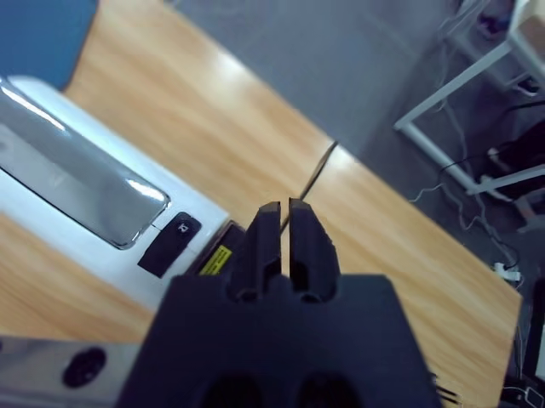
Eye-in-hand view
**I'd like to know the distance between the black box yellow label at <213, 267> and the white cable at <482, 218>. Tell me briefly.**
About 210.7cm.

